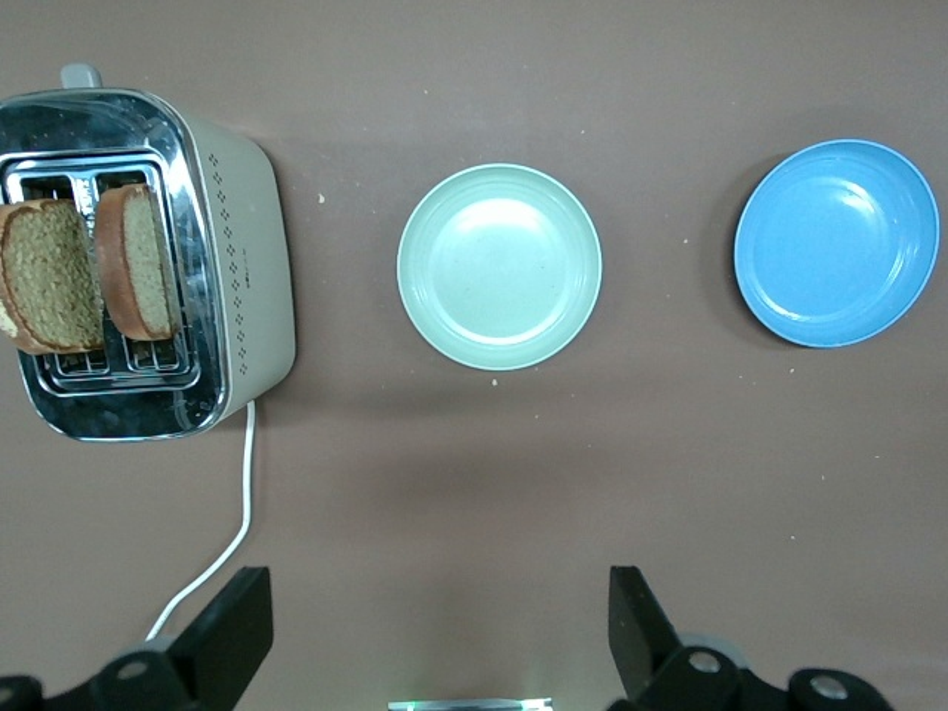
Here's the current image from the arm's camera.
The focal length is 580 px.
Prompt: Test: the mint-green plate at (499, 265) width greater than 50 centimetres? Write 1 for yes and 0 for no.
Response: 0

Prompt: From this vantage point, how far off is the mint-green plate at (499, 265)?
Response: 57.4 centimetres

Prompt: How far off is the toaster at (237, 252) from the mint-green plate at (499, 265)?
Response: 24.5 centimetres

Prompt: What's the depth to the blue plate at (837, 242)?
Response: 56.4 centimetres

